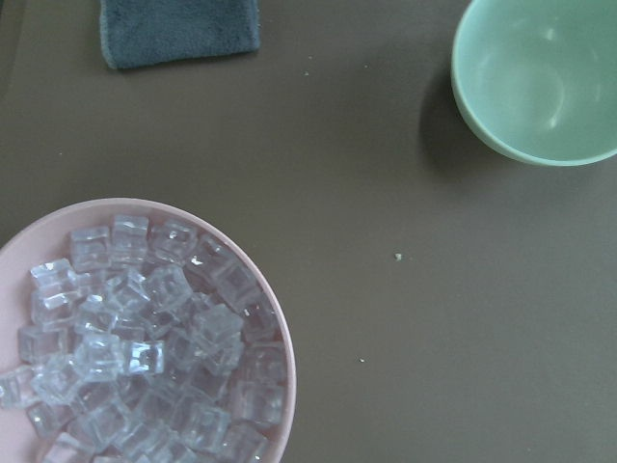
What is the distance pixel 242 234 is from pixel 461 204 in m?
0.170

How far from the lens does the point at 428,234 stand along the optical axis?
1.113 feet

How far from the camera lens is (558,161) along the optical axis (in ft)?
0.906

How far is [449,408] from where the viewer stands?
1.087ft

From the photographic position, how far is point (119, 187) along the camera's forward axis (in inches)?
14.09

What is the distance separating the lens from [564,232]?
332 mm

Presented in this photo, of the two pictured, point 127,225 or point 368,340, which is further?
point 368,340

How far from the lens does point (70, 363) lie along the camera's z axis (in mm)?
288

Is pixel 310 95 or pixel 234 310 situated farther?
pixel 310 95

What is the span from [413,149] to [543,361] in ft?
0.605

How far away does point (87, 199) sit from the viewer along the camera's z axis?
35.9cm

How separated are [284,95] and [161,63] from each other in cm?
10.5

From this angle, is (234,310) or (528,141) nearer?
(234,310)

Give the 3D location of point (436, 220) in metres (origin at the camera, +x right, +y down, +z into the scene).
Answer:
(0.096, -0.007, 0.339)

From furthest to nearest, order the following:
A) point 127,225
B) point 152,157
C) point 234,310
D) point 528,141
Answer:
point 152,157 → point 528,141 → point 234,310 → point 127,225

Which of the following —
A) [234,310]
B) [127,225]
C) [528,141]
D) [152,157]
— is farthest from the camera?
[152,157]

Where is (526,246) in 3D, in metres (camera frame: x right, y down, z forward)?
(0.163, 0.012, 0.334)

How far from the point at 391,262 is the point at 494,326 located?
89 mm

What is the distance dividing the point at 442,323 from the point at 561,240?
10.8cm

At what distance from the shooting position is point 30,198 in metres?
0.363

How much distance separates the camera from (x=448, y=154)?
1.119 ft

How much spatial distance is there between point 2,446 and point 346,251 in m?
0.256

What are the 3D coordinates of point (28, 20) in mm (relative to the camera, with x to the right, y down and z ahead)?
(-235, -175, 371)
